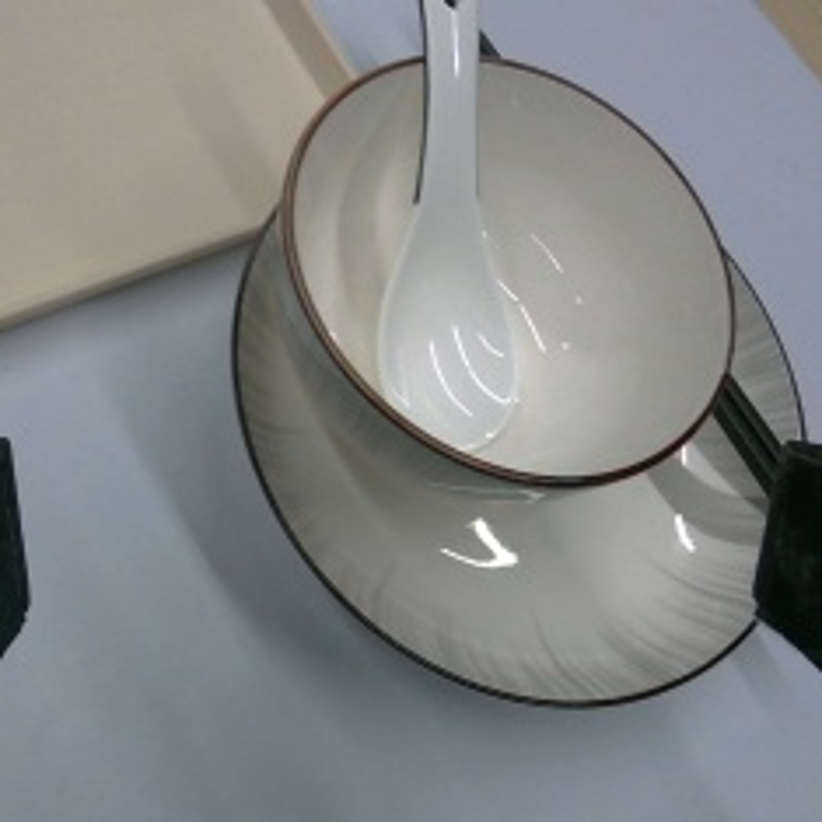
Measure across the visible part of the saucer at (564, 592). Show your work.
Physical span ≈ 15.5 cm
Edges: (240, 396), (750, 625)
Apparent span = √((750 - 240)² + (625 - 396)²) = 559 px
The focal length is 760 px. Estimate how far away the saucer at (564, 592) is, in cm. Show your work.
Depth = focal length × physical span / apparent span = 760 × 15.5 / 559 = 21.1 cm
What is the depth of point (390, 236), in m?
0.21
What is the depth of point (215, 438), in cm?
22.0
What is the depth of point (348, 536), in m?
0.20
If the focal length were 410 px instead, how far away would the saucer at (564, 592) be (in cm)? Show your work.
Depth = focal length × physical span / apparent span = 410 × 15.5 / 559 = 11.4 cm
